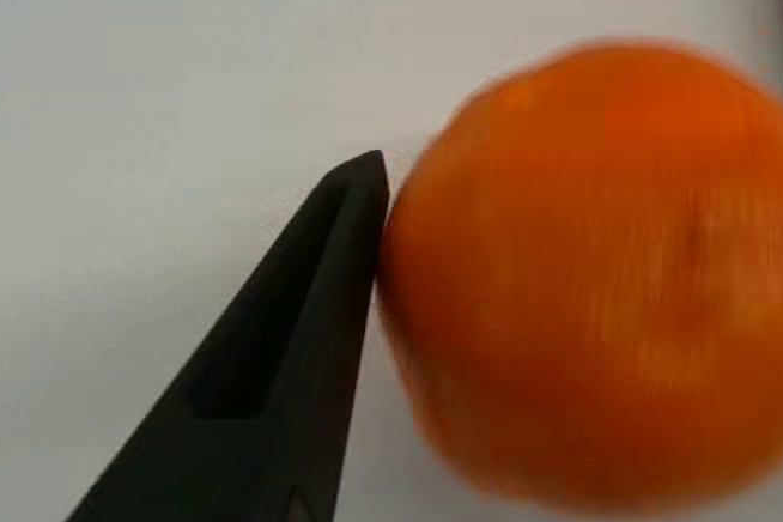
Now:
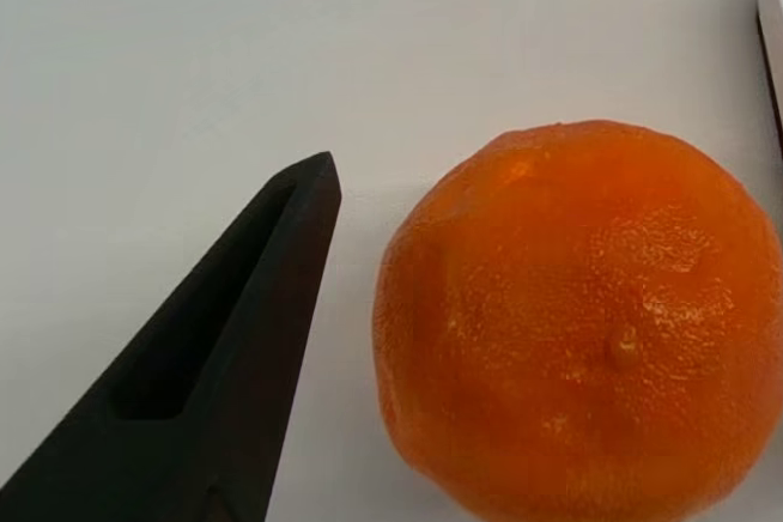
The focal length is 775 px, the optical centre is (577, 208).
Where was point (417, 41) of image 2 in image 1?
[410, 3]
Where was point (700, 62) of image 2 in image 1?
[723, 31]
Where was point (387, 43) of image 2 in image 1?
[376, 5]
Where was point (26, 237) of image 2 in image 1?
out of view
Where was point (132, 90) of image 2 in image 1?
[90, 54]
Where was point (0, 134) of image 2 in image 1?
out of view
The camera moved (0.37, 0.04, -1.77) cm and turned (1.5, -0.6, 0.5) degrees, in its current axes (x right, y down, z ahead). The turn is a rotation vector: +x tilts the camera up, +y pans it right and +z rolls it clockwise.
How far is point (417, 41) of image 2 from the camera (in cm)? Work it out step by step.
Same point in image 1: (410, 3)
Lens distortion: small
With the camera's turn undone = (410, 3) rotated by (-1.5, 0.6, -0.5) degrees = (418, 26)
Parallax in y = 26 - 41 = -15 px
Pixels from centre = 26 - 208 = -182 px
Depth = (focal length * move down - pixels from centre * move ahead) / parallax = (775 * 0.04 - (-182) * (-1.77)) / (-15) = (31 - 322.14) / (-15) = -291.14 / (-15) = 19.4 cm
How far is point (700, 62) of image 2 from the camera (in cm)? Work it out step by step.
Same point in image 1: (723, 31)
Lens distortion: small
With the camera's turn undone = (723, 31) rotated by (-1.5, 0.6, -0.5) degrees = (729, 51)
Parallax in x = 729 - 700 = 29 px
Pixels from centre = 729 - 577 = 152 px
Depth = (focal length * move right - pixels from centre * move ahead) / parallax = (775 * 0.37 - 152 * (-1.77)) / 29 = (286.75 - (-269.04)) / 29 = 555.79 / 29 = 19.2 cm
